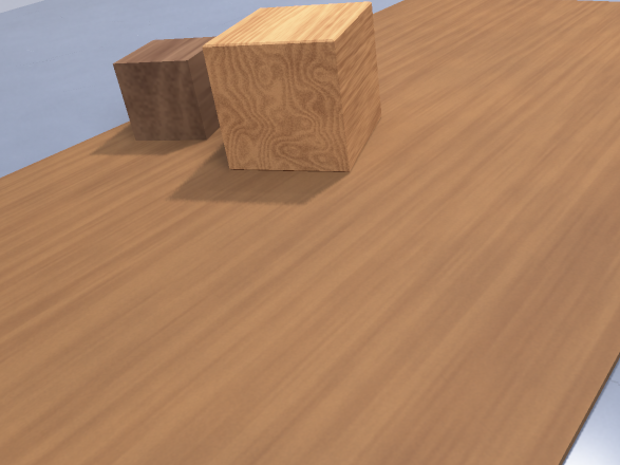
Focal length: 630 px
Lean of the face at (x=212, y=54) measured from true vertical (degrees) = 0°
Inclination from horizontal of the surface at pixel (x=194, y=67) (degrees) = 89°
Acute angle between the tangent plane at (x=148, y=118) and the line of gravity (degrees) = 0°
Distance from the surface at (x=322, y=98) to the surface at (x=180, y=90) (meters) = 0.084 m
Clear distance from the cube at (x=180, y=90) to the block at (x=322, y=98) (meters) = 0.026 m
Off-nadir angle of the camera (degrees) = 59°
